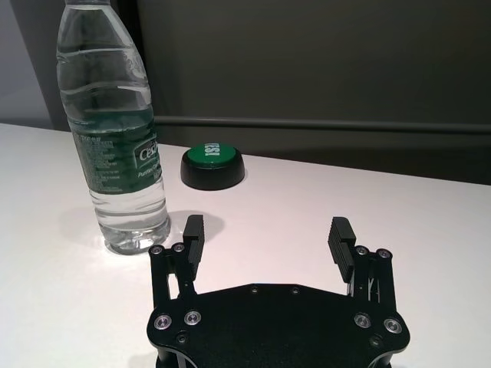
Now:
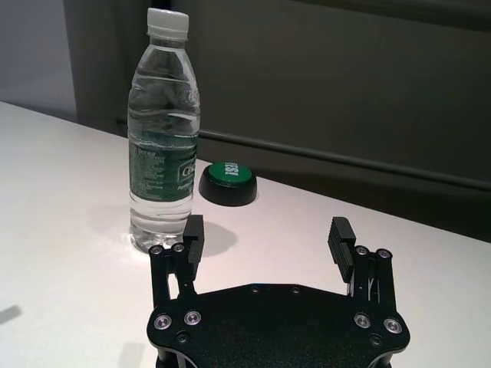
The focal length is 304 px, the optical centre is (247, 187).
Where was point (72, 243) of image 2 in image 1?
[40, 255]
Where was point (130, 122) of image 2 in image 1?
[66, 106]
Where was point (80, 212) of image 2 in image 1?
[51, 221]
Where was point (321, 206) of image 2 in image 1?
[316, 176]
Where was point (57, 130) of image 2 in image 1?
[28, 140]
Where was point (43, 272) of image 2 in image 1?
[6, 292]
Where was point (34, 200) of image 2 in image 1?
out of view
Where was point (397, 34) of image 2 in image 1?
out of view
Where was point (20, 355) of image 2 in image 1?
out of view
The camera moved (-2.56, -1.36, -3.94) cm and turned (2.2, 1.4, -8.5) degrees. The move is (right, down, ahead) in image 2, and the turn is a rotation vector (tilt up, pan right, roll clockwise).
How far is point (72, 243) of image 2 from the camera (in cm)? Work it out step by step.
Match in image 1: (40, 255)
Lens distortion: small
Without the rotation = (40, 255) rotated by (-2.2, -1.4, 8.5) degrees = (18, 236)
Parallax in x = 18 − 72 = -54 px
Pixels from centre = 18 − 247 = -229 px
Depth = (focal length × move right − pixels from centre × move ahead) ÷ parallax = (304 × (-2.56) − (-229) × (-3.94)) ÷ (-54) = (-778.24 − 902.26) ÷ (-54) = -1680.5 ÷ (-54) = 31.1 cm
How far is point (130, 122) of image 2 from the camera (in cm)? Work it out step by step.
Match in image 1: (66, 106)
Lens distortion: small
Without the rotation = (66, 106) rotated by (-2.2, -1.4, 8.5) degrees = (71, 91)
Parallax in x = 71 − 130 = -59 px
Pixels from centre = 71 − 247 = -176 px
Depth = (focal length × move right − pixels from centre × move ahead) ÷ parallax = (304 × (-2.56) − (-176) × (-3.94)) ÷ (-59) = (-778.24 − 693.44) ÷ (-59) = -1471.68 ÷ (-59) = 24.9 cm
